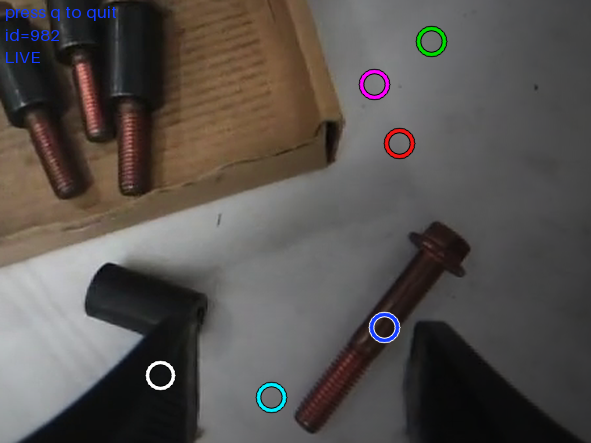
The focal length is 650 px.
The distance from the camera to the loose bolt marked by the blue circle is 201 millimeters.
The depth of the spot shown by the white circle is 104 millimeters.
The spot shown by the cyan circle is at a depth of 208 millimeters.
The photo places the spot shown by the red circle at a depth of 225 millimeters.
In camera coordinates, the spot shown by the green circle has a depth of 233 millimeters.
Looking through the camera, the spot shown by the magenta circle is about 231 millimeters away.
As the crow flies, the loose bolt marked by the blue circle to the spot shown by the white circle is 109 millimeters.
